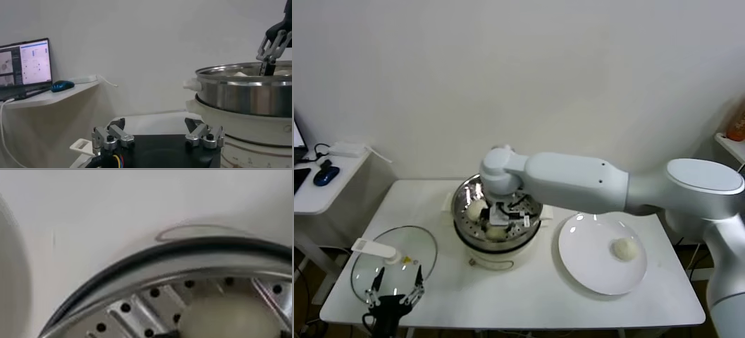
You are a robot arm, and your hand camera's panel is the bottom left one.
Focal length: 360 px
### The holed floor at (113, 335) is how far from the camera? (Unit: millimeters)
It's 263 millimeters away.

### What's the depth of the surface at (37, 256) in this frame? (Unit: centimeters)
Roughly 41.2 centimeters.

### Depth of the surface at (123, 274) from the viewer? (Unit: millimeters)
It's about 221 millimeters away.

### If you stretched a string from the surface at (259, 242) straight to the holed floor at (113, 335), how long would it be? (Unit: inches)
Straight line: 4.8 inches.

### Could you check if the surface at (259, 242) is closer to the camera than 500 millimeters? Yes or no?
yes

